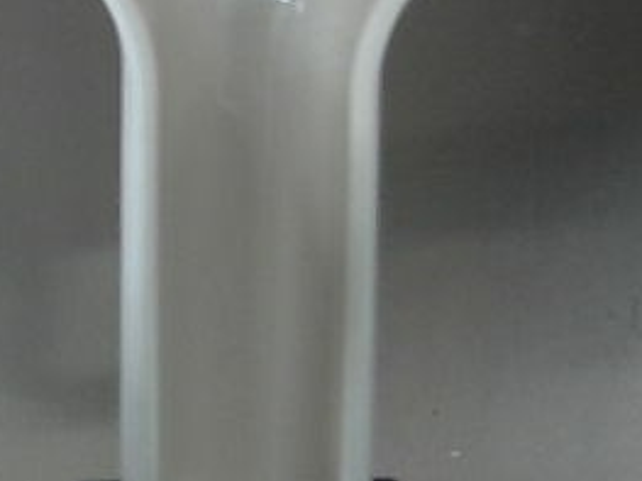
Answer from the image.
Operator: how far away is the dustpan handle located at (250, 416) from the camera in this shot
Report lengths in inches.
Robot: 6.4 in
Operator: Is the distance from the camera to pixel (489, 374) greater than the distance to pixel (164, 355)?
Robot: yes
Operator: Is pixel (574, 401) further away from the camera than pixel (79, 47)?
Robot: yes
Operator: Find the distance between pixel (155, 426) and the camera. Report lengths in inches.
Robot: 5.9 in
